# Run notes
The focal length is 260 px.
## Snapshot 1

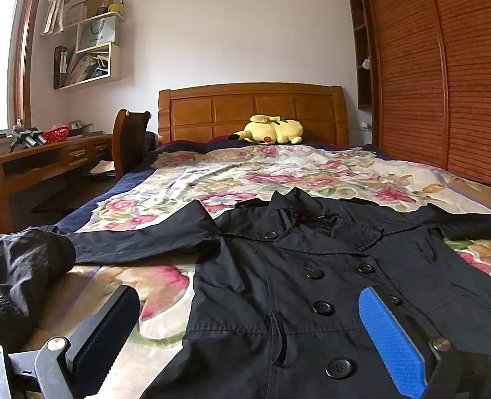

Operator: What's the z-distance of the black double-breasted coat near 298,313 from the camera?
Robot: 26.5 cm.
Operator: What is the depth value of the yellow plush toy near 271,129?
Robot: 163.1 cm.
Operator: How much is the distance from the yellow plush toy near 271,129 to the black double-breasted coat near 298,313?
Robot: 148.3 cm.
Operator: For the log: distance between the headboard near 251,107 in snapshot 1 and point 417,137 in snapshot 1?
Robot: 111.4 cm.
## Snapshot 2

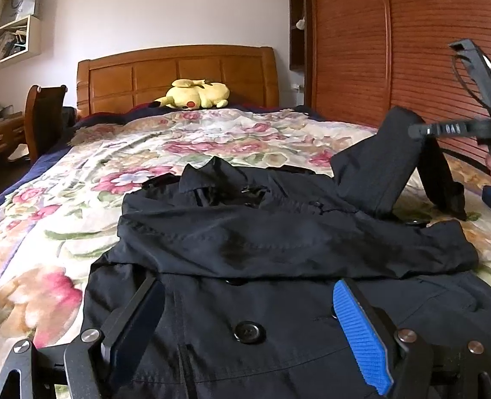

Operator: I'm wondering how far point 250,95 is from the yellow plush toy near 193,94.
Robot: 45.3 cm.
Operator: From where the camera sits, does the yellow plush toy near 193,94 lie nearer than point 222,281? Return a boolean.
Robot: False
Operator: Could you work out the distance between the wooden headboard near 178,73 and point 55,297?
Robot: 164.0 cm.
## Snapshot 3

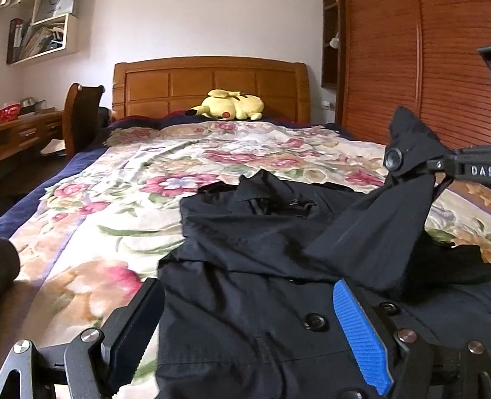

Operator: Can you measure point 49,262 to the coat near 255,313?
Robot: 31.2 cm.
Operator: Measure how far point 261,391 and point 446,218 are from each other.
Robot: 56.5 cm.
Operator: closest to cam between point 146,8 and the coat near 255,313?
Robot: The coat near 255,313.
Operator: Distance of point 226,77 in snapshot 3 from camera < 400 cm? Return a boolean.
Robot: True
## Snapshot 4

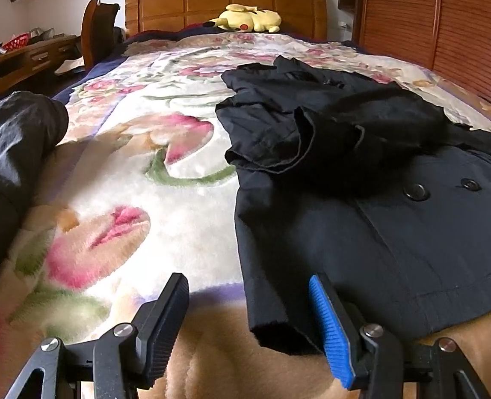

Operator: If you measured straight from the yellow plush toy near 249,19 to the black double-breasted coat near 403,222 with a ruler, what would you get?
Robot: 159.4 cm.
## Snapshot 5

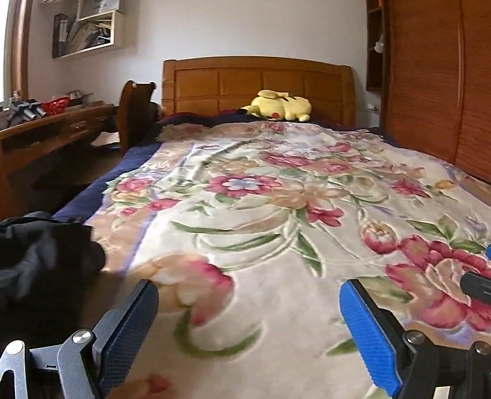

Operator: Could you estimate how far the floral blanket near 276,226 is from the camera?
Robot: 49.7 cm.
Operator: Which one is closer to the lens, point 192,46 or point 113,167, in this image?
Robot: Point 113,167.
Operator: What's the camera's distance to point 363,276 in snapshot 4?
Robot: 12.6 cm.
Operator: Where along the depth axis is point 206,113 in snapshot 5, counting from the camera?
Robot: 171.2 cm.
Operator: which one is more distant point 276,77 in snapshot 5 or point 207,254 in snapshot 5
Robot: Point 276,77 in snapshot 5.
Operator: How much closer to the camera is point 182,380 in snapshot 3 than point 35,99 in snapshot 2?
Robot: 61.5 cm.
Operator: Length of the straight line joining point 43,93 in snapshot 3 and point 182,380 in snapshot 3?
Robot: 216.9 cm.
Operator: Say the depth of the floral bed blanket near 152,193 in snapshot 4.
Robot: 20.5 cm.
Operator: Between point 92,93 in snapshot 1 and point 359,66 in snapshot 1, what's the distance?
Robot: 212.4 cm.
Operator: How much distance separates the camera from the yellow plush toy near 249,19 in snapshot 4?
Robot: 132.0 cm.
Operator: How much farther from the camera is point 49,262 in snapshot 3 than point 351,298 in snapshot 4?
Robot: 19.4 cm.
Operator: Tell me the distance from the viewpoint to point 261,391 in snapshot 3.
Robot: 16.0 cm.
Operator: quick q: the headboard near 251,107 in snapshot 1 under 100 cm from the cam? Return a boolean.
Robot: False
